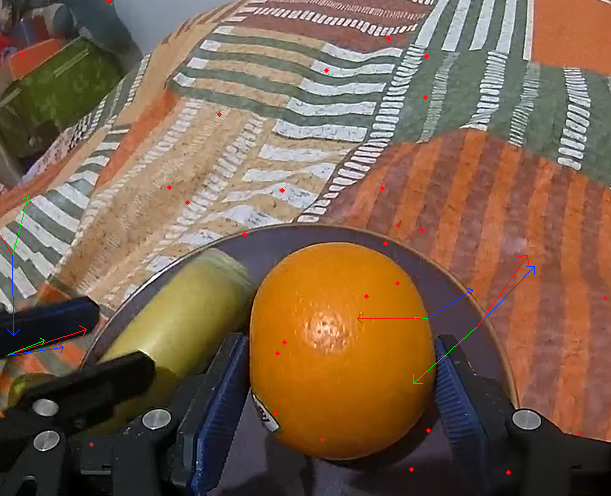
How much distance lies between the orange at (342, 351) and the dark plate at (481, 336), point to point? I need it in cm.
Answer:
6.3
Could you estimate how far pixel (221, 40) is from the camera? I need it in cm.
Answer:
33.7
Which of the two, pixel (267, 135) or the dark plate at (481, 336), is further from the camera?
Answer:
pixel (267, 135)
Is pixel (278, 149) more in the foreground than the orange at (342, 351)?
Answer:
No.
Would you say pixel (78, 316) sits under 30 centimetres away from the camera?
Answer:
Yes.
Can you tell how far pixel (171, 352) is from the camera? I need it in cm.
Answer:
14.6
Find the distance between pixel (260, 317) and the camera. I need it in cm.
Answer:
11.2
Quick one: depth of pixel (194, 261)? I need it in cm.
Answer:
17.1
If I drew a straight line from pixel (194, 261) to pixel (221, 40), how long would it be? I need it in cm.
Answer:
26.7
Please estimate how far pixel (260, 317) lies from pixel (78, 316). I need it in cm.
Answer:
9.1
